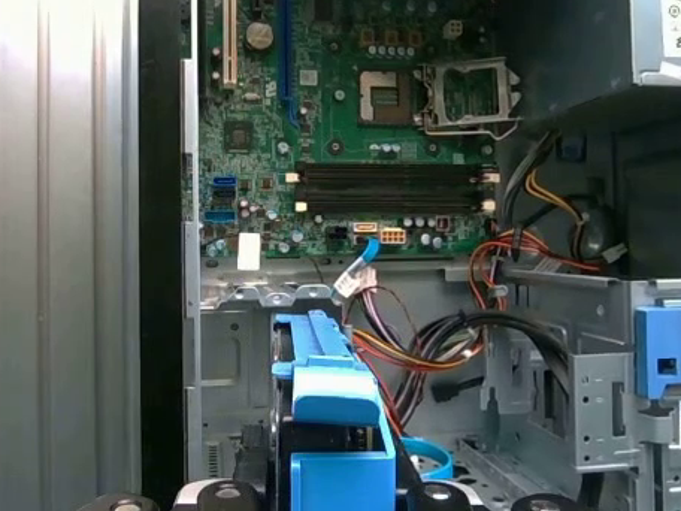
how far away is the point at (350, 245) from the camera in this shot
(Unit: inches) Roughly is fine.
17 inches
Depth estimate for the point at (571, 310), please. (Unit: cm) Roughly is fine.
37 centimeters
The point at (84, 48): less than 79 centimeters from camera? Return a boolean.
true
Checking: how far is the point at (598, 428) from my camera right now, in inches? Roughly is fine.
13 inches
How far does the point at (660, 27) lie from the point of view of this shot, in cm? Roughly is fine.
33 centimeters
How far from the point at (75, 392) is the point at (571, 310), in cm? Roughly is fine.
34 centimeters
